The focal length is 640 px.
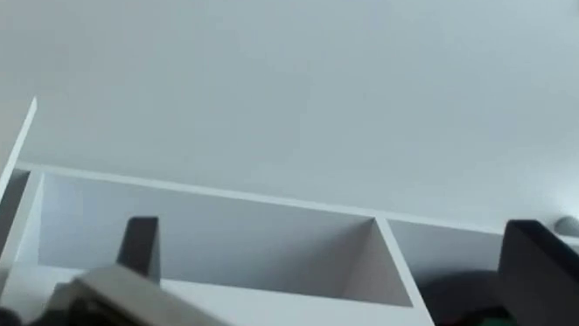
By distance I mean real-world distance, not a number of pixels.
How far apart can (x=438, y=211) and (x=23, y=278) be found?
0.365m

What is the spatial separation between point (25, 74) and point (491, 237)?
0.365m

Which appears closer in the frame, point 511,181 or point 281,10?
point 281,10

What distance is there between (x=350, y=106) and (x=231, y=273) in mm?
157

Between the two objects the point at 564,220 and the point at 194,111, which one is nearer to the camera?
the point at 194,111

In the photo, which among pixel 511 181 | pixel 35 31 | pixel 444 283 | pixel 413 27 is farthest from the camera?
pixel 511 181

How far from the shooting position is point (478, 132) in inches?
21.03

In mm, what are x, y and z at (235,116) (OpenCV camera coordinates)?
(-42, -36, 493)

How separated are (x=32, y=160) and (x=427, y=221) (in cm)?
30.6

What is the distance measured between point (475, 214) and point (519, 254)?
430 millimetres

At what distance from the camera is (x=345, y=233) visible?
0.478m

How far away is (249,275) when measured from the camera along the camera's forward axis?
1.592 ft

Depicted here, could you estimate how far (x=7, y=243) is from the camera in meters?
0.351

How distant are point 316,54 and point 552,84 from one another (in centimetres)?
18.7

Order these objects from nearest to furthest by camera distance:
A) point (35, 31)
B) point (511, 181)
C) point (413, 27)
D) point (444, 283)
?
point (35, 31) < point (413, 27) < point (444, 283) < point (511, 181)

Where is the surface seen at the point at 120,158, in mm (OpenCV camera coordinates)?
(-134, -3, 498)

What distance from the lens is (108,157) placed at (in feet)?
1.626

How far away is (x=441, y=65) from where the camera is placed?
0.496 m

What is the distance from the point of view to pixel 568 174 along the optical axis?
22.45 inches

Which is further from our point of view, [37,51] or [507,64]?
[507,64]

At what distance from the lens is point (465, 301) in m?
0.529

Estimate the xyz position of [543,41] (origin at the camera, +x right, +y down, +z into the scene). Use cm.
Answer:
(18.5, -9.0, 49.8)

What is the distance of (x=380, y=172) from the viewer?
541mm
